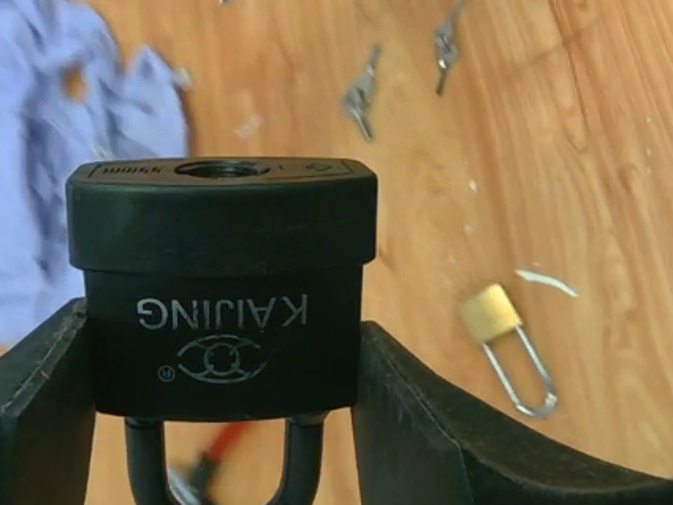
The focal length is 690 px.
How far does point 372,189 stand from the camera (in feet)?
0.41

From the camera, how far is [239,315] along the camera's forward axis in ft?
0.40

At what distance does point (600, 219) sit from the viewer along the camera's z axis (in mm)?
392

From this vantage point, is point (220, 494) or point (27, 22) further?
point (27, 22)

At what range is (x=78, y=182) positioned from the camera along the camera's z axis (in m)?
0.12

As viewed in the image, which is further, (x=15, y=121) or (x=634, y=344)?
(x=15, y=121)

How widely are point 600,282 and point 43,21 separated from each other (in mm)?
562

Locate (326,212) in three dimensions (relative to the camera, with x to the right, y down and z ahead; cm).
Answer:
(-0.2, -0.7, 12.1)

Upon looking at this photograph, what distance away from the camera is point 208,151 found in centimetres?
54.7

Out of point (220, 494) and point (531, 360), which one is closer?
point (531, 360)

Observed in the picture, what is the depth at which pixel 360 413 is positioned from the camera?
0.14m

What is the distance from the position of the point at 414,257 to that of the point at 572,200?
0.10 metres

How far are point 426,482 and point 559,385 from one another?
0.32m

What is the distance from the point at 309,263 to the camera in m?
0.12

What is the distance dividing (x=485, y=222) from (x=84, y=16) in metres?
0.45

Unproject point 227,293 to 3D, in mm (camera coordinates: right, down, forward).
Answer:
(-20, 7, 121)

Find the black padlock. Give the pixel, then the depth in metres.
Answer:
(224, 282), 0.120 metres

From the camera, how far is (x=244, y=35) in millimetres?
540
